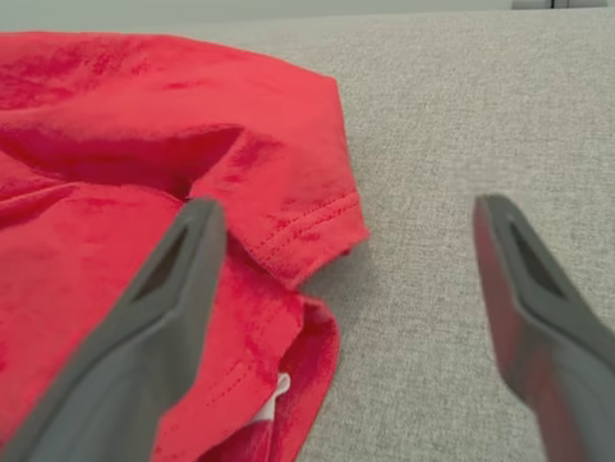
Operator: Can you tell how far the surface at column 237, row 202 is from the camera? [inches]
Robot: 8.5
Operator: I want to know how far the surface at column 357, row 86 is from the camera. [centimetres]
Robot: 34.8
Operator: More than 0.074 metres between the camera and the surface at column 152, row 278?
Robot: Yes.
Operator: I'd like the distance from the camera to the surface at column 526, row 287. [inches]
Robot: 3.5
